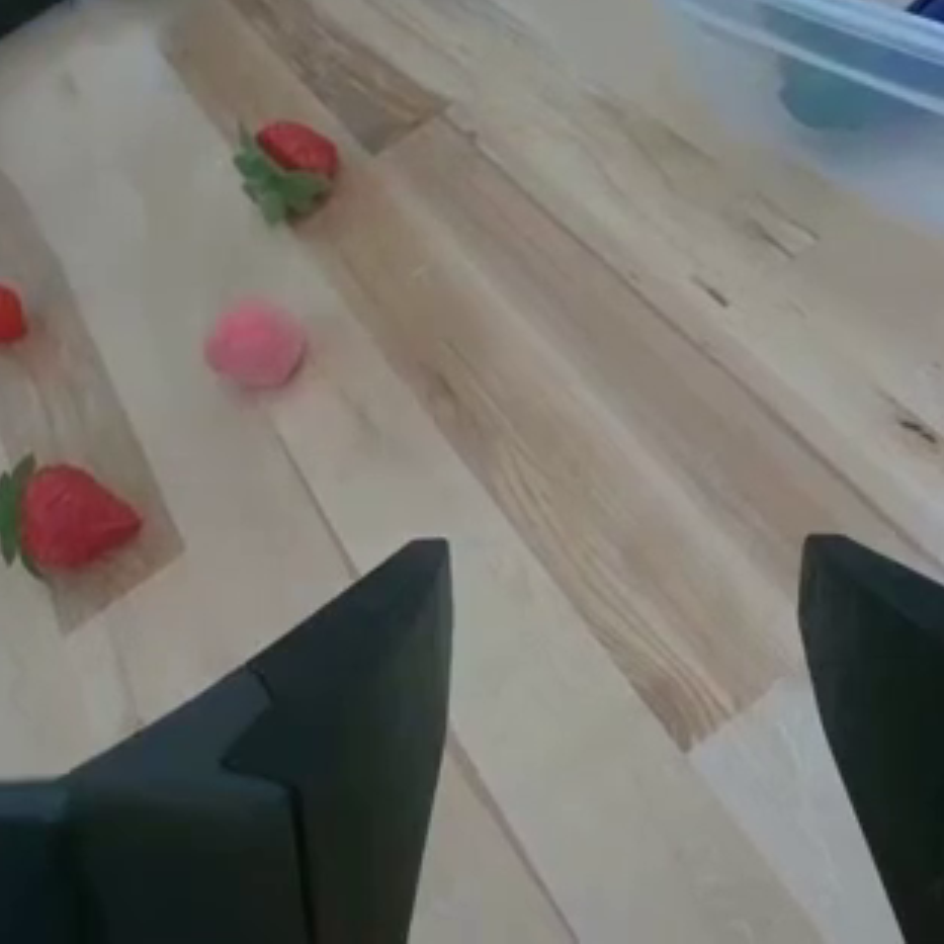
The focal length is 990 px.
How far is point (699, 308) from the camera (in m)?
0.310
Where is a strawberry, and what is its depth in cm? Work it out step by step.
Location: (56, 517)
Opposite edges: (0, 476), (95, 557)
Apparent size = √((95 − 0)² + (557 − 476)²) = 125 px
True size ≈ 3.9 cm
Distance = focal length × true size ÷ apparent size = 990 × 3.9 ÷ 125 = 30.9 cm
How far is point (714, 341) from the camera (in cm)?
30.1
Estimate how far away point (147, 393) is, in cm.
36.0
